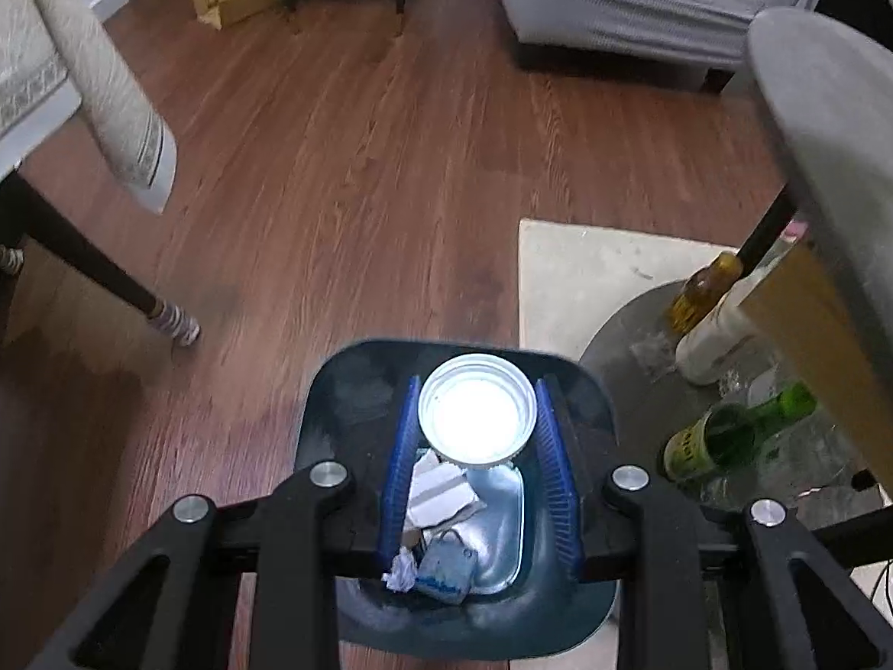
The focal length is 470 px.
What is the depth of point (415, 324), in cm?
65.9
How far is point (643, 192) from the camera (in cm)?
85.5
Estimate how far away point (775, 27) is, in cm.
21.0
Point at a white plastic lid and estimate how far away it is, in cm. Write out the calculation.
Location: (478, 404)
Endpoints: (477, 354), (477, 467)
Size in pixels = 467 − 354 = 113 px
Actual size ≈ 2.9 cm
Depth = focal length × actual size / size in pixels = 470 × 2.9 / 113 = 12.1 cm
